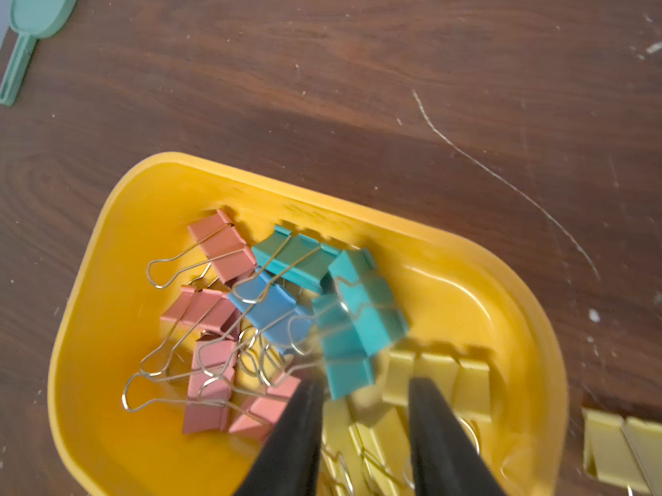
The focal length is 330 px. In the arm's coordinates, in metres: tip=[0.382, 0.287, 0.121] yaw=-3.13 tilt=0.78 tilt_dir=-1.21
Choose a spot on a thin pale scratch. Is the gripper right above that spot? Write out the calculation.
Thin pale scratch: pixel (439, 133)
Spot straight below the gripper: (404, 354)
Offset right in the image ≈ 0.025 m
Offset up in the image ≈ 0.122 m
Image right, in the arm's axes = (cos(yaw), sin(yaw)) = (cos(-3.13), sin(-3.13)) = (-1.000, -0.012)
Image up, in the arm's axes = (-sin(yaw), cos(yaw)) = (0.012, -1.000)
Move = offset right × image right + offset up × image up = 0.025 × (-1.000, -0.012) + 0.122 × (0.012, -1.000) = (-0.024, -0.122) m
New position = tip + move = (0.382, 0.287) + (-0.024, -0.122) = (0.358, 0.165) m
Distance to move = √((-0.024)² + (-0.122)²) = 0.124 m
Lined up (within 0.02 m)? 0.124 ≥ 0.02, so no
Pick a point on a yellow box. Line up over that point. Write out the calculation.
Yellow box: pixel (465, 299)
Spot straight below the gripper: (404, 354)
Offset right in the image ≈ 0.033 m
Offset up in the image ≈ 0.028 m
Image right, in the arm's axes = (cos(yaw), sin(yaw)) = (cos(-3.13), sin(-3.13)) = (-1.000, -0.012)
Image up, in the arm's axes = (-sin(yaw), cos(yaw)) = (0.012, -1.000)
Move = offset right × image right + offset up × image up = 0.033 × (-1.000, -0.012) + 0.028 × (0.012, -1.000) = (-0.033, -0.028) m
New position = tip + move = (0.382, 0.287) + (-0.033, -0.028) = (0.349, 0.259) m
Distance to move = √((-0.033)² + (-0.028)²) = 0.043 m
Lined up before the move (within 0.02 m)? 0.043 ≥ 0.02, so no
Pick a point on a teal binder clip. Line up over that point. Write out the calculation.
Teal binder clip: pixel (291, 254)
Spot straight below the gripper: (404, 354)
Offset right in the image ≈ -0.068 m
Offset up in the image ≈ 0.053 m
Image right, in the arm's axes = (cos(yaw), sin(yaw)) = (cos(-3.13), sin(-3.13)) = (-1.000, -0.012)
Image up, in the arm's axes = (-sin(yaw), cos(yaw)) = (0.012, -1.000)
Move = offset right × image right + offset up × image up = -0.068 × (-1.000, -0.012) + 0.053 × (0.012, -1.000) = (0.069, -0.052) m
New position = tip + move = (0.382, 0.287) + (0.069, -0.052) = (0.451, 0.235) m
Distance to move = √(0.069² + (-0.052)²) = 0.086 m
Lined up before the move (within 0.02 m)? 0.086 ≥ 0.02, so no
